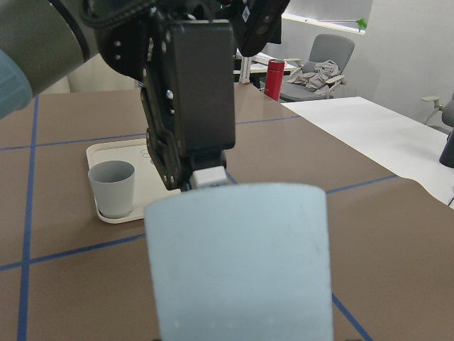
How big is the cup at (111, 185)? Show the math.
Actual span: about 10.1 cm
Endpoints: (111, 160), (111, 217)
Span in pixels = 217 - 160 = 57 px
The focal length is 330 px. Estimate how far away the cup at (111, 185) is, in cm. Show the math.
Distance = focal length * actual span / span in pixels = 330 * 10.1 / 57 = 58.5 cm
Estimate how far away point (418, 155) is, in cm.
115.8
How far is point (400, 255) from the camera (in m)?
0.563
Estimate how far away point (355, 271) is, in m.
0.524
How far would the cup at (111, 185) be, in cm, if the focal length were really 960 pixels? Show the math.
Distance = focal length * actual span / span in pixels = 960 * 10.1 / 57 = 170.1 cm
